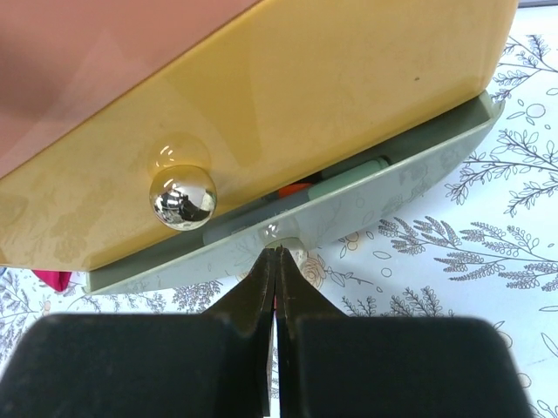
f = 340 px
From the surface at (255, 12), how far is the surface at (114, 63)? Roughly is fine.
33 millimeters
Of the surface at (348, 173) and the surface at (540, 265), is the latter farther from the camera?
Yes
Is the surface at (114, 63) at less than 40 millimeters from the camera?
No
